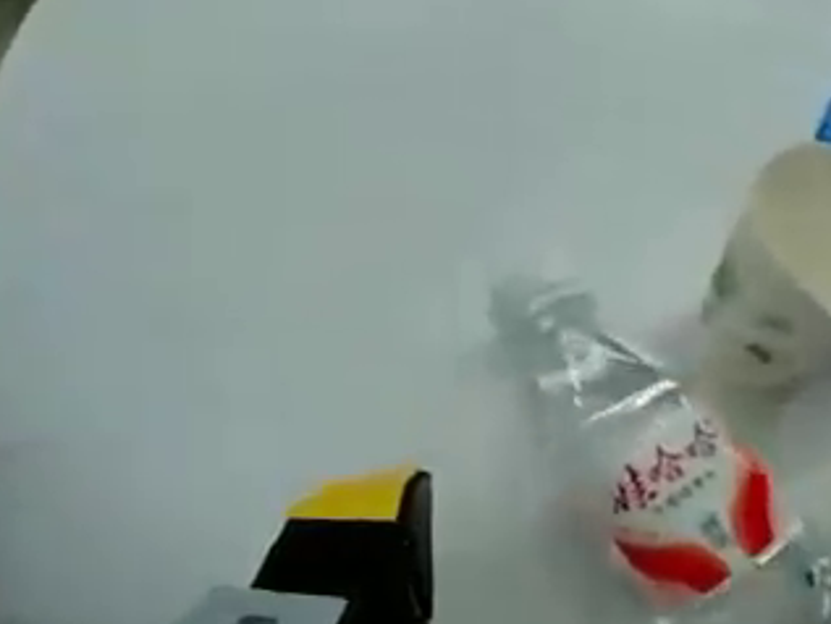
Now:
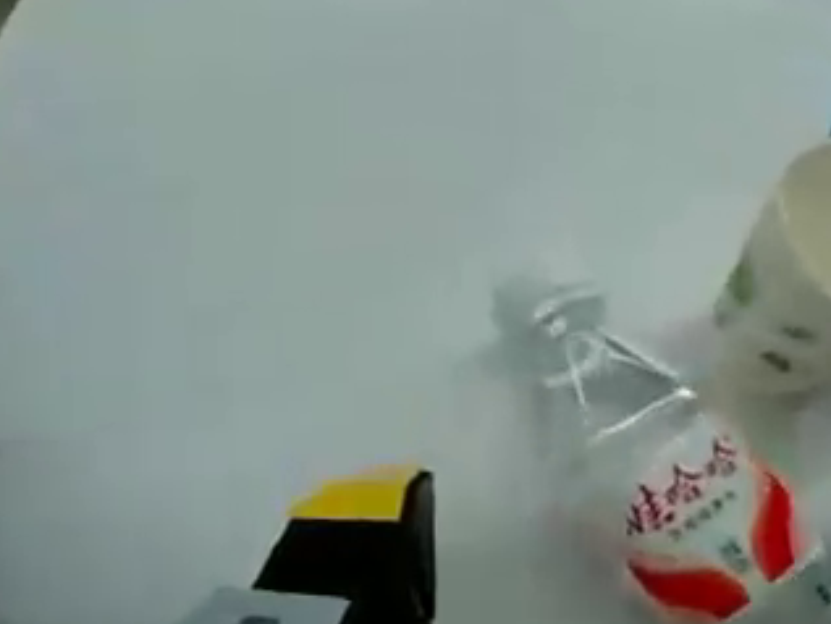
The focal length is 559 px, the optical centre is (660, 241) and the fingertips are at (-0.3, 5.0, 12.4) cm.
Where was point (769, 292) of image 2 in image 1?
[749, 288]
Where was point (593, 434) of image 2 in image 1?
[583, 420]
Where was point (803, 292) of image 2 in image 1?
[780, 287]
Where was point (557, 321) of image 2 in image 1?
[547, 316]
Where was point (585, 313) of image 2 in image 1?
[575, 309]
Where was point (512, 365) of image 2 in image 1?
[513, 364]
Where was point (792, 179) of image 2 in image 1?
[766, 180]
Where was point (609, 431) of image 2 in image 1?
[597, 416]
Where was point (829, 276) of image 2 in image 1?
[803, 271]
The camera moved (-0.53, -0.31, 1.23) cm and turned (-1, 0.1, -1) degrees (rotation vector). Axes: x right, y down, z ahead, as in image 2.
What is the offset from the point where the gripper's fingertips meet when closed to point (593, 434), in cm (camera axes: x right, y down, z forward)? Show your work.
Match in image 1: (583, 420)
Lens distortion: small
Corrected for the turn = (583, 420) rotated by (1, -0.1, 1) degrees = (579, 408)
Disparity in y = 408 - 434 = -26 px
Pixels from centre = 408 - 241 = 167 px
Depth = (focal length * move down - pixels from centre * move ahead) / disparity = (559 * (-0.31) - 167 * 1.23) / (-26) = (-173.29 - 205.41) / (-26) = -378.7 / (-26) = 14.6 cm
Right of the camera ≈ -1.8 cm
Down from the camera ≈ 5.3 cm
From the fingertips = (right, down, depth) - fingertips = (-1.8, 5.3, 14.6) - (-0.3, 5.0, 12.4) = (-1.5, 0.3, 2.2) cm
Would the fingertips close on that exact spot? no
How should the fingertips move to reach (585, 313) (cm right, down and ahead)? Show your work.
Match in image 1: (575, 309)
Lens distortion: small
Corrected for the turn = (575, 309) rotated by (1, -0.1, 1) degrees = (573, 298)
Disparity in y = 298 - 313 = -15 px
Pixels from centre = 298 - 241 = 57 px
Depth = (focal length * move down - pixels from centre * move ahead) / disparity = (559 * (-0.31) - 57 * 1.23) / (-15) = (-173.29 - 70.11) / (-15) = -243.4 / (-15) = 16.2 cm
Right of the camera = (x - centre x) * depth / focal length = (585 - 660) * 16.2 / 559 = -2.2 cm
Down from the camera = (y - centre y) * depth / focal length = (313 - 241) * 16.2 / 559 = 2.1 cm
From the fingertips = (right, down, depth) - fingertips = (-2.2, 2.1, 16.2) - (-0.3, 5.0, 12.4) = (-1.9, -2.9, 3.8) cm
Would the fingertips close on that exact spot? no
